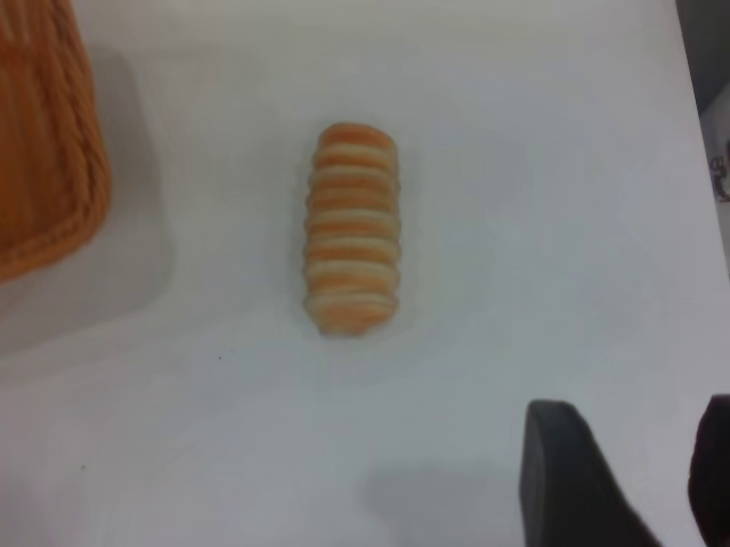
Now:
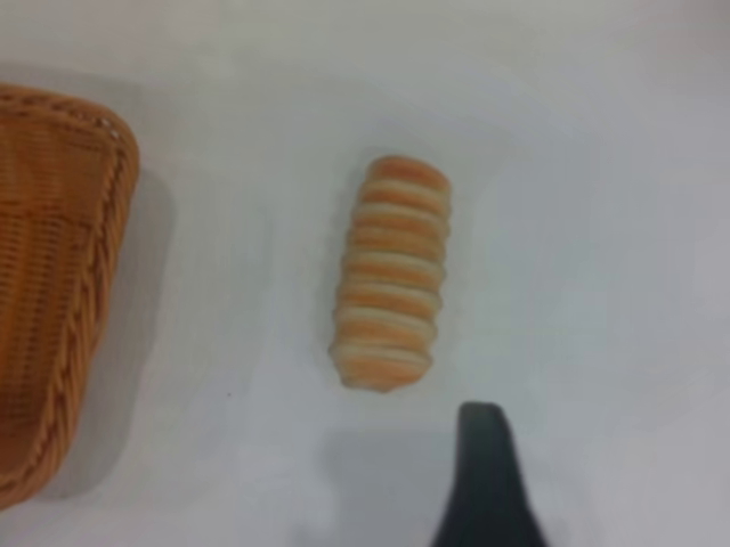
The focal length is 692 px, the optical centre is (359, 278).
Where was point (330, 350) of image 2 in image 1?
[304, 303]
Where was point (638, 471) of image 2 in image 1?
[598, 378]
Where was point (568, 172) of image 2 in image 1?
[503, 122]
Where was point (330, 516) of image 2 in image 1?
[324, 453]
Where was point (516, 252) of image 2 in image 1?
[464, 198]
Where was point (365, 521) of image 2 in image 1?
[356, 453]
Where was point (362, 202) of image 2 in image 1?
[316, 168]
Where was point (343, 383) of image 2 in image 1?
[319, 332]
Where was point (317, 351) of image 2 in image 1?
[294, 309]
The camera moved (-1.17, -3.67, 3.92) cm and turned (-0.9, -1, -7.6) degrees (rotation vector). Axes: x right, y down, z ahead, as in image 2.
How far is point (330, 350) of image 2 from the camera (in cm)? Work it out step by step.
Match in image 1: (304, 303)
Lens distortion: small
Without the rotation = (304, 303) rotated by (0.9, 1, 7.6) degrees = (314, 285)
Shift in y = 285 - 350 = -65 px
Pixels from centre = 285 - 278 = 7 px
Depth = (focal length * move down - pixels from centre * move ahead) / shift = (692 * (-3.67) - 7 * 3.92) / (-65) = (-2539.64 - 27.44) / (-65) = -2567.08 / (-65) = 39.5 cm
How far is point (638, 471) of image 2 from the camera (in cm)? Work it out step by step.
Match in image 1: (598, 378)
Lens distortion: small
Without the rotation = (598, 378) rotated by (0.9, 1, 7.6) degrees = (596, 399)
Shift in y = 399 - 471 = -72 px
Pixels from centre = 399 - 278 = 121 px
Depth = (focal length * move down - pixels from centre * move ahead) / shift = (692 * (-3.67) - 121 * 3.92) / (-72) = (-2539.64 - 474.32) / (-72) = -3013.96 / (-72) = 41.9 cm
